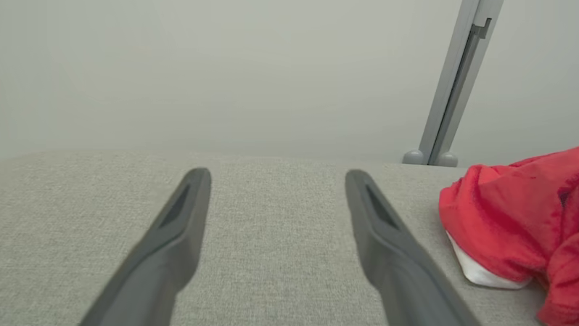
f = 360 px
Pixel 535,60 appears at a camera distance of 62.6 cm.
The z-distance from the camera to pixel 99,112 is 70.0 cm.
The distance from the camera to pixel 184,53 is 63.6 cm.
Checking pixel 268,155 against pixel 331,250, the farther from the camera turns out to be pixel 268,155.
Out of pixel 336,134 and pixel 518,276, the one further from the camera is pixel 336,134.
